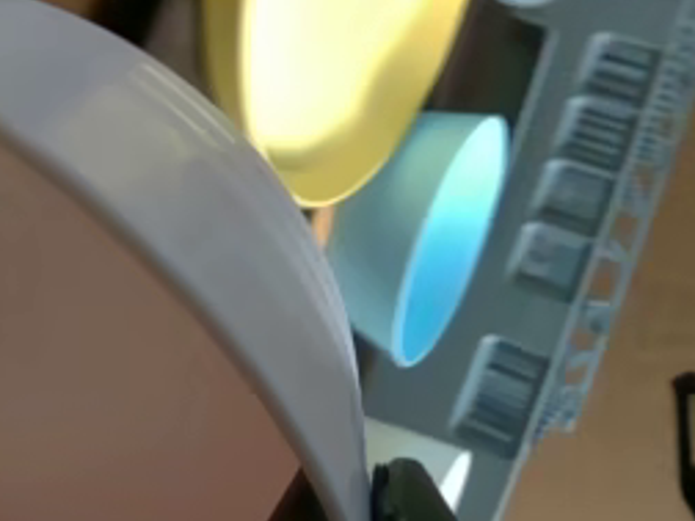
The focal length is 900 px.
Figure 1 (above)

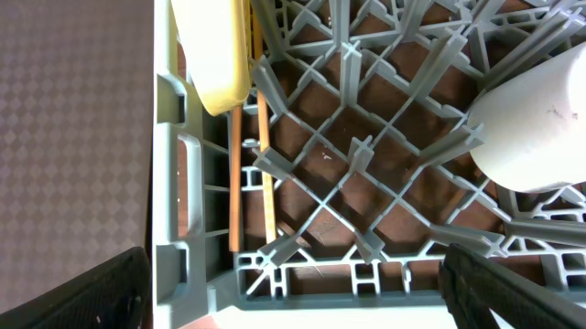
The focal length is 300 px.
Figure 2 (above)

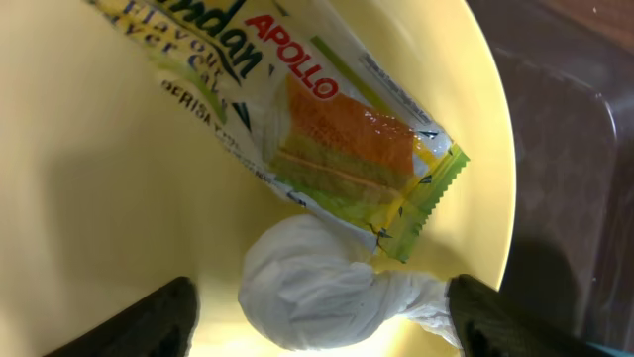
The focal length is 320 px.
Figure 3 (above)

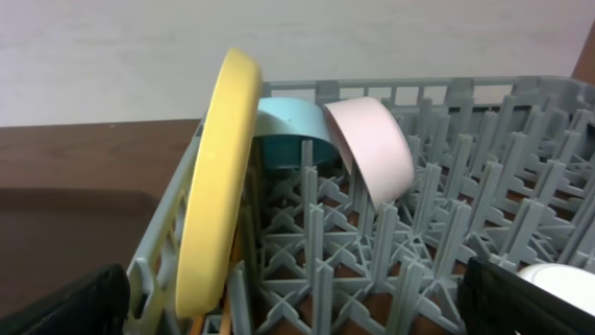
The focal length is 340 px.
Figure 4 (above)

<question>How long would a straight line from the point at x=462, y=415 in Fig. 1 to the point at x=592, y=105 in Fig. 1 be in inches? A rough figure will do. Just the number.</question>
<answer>8</answer>
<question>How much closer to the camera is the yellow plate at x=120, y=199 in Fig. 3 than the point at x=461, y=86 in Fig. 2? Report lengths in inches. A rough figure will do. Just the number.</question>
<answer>6</answer>
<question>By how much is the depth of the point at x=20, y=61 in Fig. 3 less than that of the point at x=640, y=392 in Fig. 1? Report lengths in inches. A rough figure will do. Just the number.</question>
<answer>42</answer>
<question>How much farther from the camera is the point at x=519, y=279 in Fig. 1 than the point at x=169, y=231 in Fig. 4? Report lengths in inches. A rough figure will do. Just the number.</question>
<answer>12</answer>
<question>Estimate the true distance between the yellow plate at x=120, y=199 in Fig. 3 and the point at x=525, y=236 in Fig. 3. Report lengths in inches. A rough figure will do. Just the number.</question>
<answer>7</answer>
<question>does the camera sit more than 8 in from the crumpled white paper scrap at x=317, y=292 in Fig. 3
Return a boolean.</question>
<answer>False</answer>
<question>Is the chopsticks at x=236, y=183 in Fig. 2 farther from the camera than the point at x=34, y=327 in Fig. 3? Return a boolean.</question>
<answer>True</answer>
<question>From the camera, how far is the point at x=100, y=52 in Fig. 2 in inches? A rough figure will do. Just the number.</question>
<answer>12</answer>
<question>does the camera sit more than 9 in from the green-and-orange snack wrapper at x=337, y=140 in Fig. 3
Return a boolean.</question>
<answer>False</answer>
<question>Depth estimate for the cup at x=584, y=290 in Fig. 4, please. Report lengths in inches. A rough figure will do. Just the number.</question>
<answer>7</answer>
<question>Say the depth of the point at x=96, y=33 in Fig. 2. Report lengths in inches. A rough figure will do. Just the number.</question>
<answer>12</answer>
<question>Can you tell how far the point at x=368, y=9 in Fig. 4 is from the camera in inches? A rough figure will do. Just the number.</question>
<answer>21</answer>
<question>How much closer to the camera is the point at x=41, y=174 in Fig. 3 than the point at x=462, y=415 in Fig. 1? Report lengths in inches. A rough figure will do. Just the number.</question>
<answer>18</answer>
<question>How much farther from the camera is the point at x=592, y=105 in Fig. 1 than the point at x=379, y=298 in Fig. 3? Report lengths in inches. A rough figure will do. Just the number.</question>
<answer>17</answer>
